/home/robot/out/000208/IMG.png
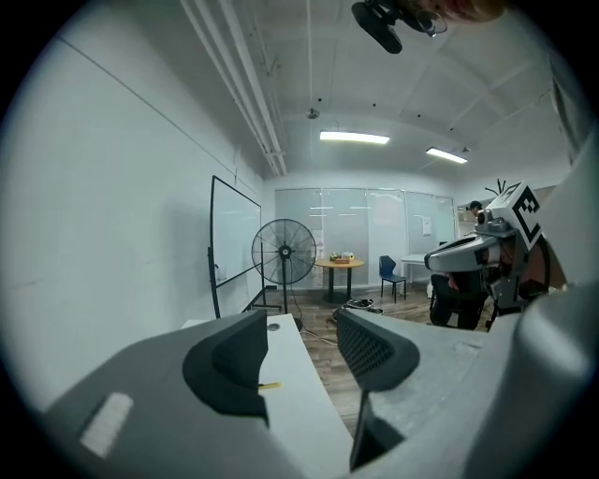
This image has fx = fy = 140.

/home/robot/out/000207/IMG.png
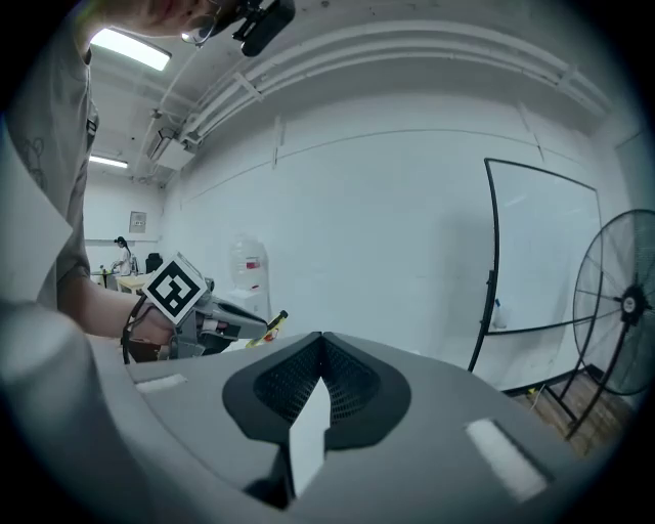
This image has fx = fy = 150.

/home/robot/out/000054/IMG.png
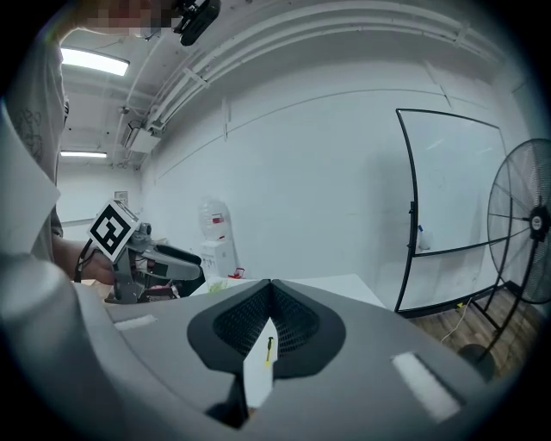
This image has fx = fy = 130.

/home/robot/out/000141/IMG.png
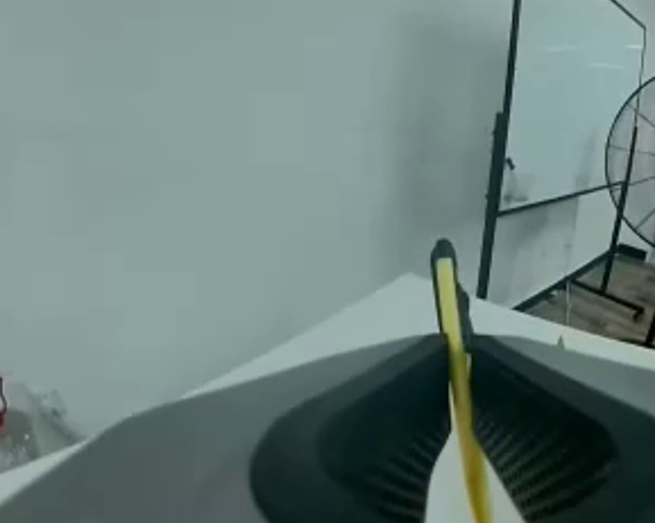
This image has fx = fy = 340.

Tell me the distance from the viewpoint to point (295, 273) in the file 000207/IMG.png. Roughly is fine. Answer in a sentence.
Seen from the camera, point (295, 273) in the file 000207/IMG.png lies at a depth of 4 feet.
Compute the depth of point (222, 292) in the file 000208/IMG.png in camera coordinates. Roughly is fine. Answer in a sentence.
Along the camera's viewing axis, point (222, 292) in the file 000208/IMG.png is 5 feet out.
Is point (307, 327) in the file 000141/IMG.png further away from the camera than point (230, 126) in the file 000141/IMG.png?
Yes.
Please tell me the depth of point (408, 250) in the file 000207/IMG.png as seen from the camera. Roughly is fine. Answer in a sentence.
The distance between the lens and point (408, 250) in the file 000207/IMG.png is 3 feet.
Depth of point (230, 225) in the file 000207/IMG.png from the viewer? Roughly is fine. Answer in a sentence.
From where the picture was taken, point (230, 225) in the file 000207/IMG.png is about 5 feet away.
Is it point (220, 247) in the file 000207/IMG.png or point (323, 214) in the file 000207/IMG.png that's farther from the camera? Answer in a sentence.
Of point (220, 247) in the file 000207/IMG.png and point (323, 214) in the file 000207/IMG.png, the camera is farther from point (220, 247) in the file 000207/IMG.png.
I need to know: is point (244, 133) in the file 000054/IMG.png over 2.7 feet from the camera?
Yes.
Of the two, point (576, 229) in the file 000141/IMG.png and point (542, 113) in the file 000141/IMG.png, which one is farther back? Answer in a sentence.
Looking at point (576, 229) in the file 000141/IMG.png and point (542, 113) in the file 000141/IMG.png, the one further back is point (576, 229) in the file 000141/IMG.png.
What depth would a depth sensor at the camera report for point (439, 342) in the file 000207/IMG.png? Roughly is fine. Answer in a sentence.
Point (439, 342) in the file 000207/IMG.png appears at a camera distance of 3 feet.
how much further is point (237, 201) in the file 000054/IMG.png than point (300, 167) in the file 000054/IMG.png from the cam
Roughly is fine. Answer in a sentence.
Behind point (300, 167) in the file 000054/IMG.png, at a greater camera distance, sits point (237, 201) in the file 000054/IMG.png, by 1 foot.
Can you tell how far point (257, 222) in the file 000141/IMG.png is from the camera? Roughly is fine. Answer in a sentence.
Seen from the camera, point (257, 222) in the file 000141/IMG.png lies at a depth of 3 feet.
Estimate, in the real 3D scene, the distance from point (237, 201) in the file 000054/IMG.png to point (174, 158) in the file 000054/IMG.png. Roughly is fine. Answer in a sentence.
Point (237, 201) in the file 000054/IMG.png and point (174, 158) in the file 000054/IMG.png are 6 feet apart.
